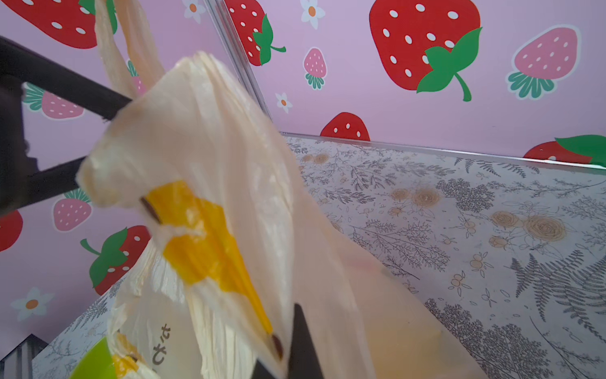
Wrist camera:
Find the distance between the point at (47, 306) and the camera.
Approximately 56 cm.
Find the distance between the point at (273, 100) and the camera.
Approximately 80 cm.
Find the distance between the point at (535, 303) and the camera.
Approximately 32 cm.
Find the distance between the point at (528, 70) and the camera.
Approximately 40 cm.
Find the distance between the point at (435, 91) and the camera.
Approximately 50 cm.
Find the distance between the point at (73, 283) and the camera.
Approximately 59 cm.
